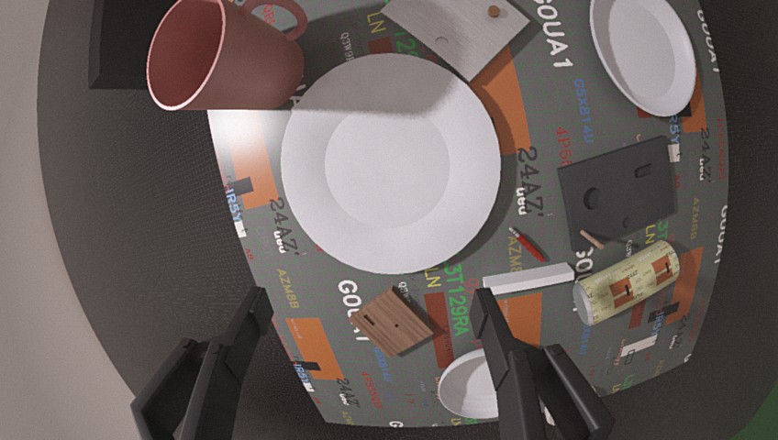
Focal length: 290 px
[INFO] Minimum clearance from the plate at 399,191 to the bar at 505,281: 0.05 m
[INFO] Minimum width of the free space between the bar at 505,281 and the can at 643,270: 0.01 m
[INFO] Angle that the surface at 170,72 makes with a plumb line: 1 degree
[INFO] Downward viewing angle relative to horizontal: 71 degrees
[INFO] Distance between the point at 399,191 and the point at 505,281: 0.14 m
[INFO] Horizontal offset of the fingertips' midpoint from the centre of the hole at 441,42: 0.17 m
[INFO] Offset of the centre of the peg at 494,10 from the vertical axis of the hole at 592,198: 0.21 m
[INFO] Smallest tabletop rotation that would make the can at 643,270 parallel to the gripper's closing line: 25 degrees
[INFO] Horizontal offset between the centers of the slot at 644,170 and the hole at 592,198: 0.08 m
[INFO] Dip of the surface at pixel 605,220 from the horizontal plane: 0 degrees
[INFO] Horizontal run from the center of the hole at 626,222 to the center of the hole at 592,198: 0.06 m
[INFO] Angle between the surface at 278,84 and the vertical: 2 degrees
